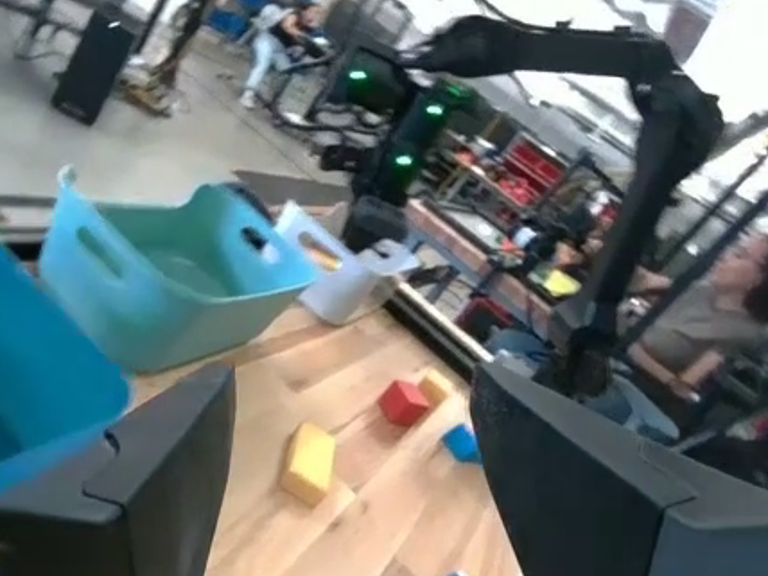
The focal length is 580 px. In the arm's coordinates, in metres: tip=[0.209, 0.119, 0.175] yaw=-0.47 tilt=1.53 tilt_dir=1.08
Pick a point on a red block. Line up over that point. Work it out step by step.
Red block: pixel (404, 404)
Going straight down, the gripper lands: below the picture
Gap right in the picture: about 0.190 m
Gap up in the picture: about 0.361 m
Picture right, in the arm's axes = (cos(yaw), sin(yaw)) = (cos(-0.47), sin(-0.47)) = (0.892, -0.453)
Picture up, in the arm's axes = (-sin(yaw), cos(yaw)) = (0.453, 0.892)
Move = gap right * picture right + gap up * picture up = 0.190 * (0.892, -0.453) + 0.361 * (0.453, 0.892) = (0.333, 0.236) m
New position = tip + move = (0.209, 0.119) + (0.333, 0.236) = (0.542, 0.355) m
Distance to move = sqrt(0.333^2 + 0.236^2) = 0.408 m
Already lined up (within 0.02 m)? 0.408 >= 0.02, so no
